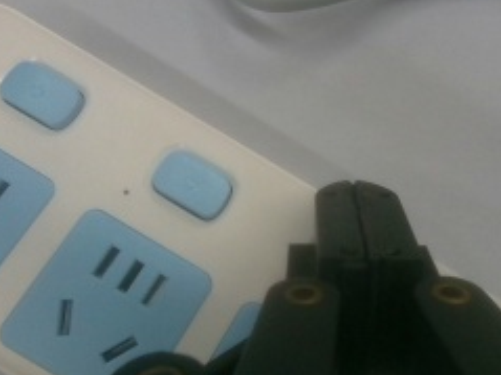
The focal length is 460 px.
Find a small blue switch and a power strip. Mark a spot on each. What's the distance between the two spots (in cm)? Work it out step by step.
Small blue switch: at (191, 185), depth: about 10.8 cm
Power strip: at (78, 244), depth: about 10.2 cm
Difference in the image plane: about 2.8 cm
Depth difference = 10.8 - 10.2 = 0.6 cm
Total distance = sqrt(difference in the image plane^2 + depth difference^2) = sqrt(2.8^2 + 0.6^2) = 2.9 cm
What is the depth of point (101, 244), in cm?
10.3
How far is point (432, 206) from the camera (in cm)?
15.0
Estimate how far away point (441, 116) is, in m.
0.158
